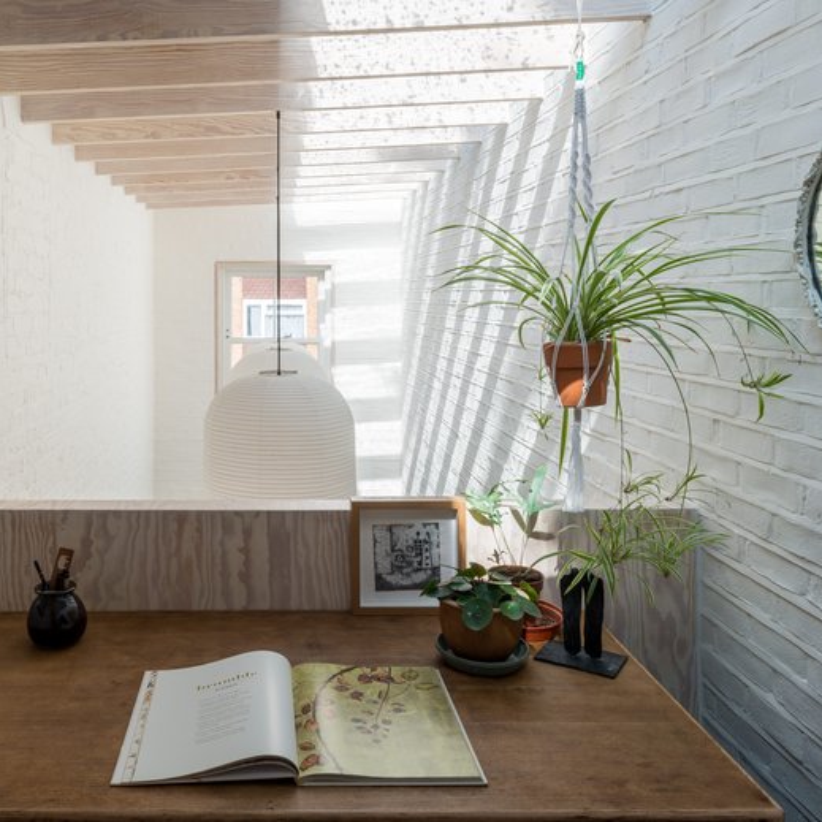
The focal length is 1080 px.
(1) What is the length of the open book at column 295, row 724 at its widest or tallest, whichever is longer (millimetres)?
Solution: ~431 mm
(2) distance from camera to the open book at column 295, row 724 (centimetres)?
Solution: ~139.5 cm
